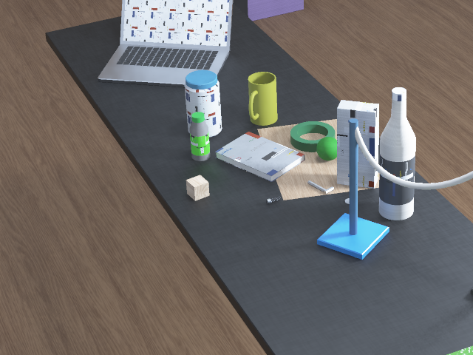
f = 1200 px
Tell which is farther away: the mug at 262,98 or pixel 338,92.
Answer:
pixel 338,92
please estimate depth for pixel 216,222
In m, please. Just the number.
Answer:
2.66
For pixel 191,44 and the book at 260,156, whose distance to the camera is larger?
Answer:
pixel 191,44
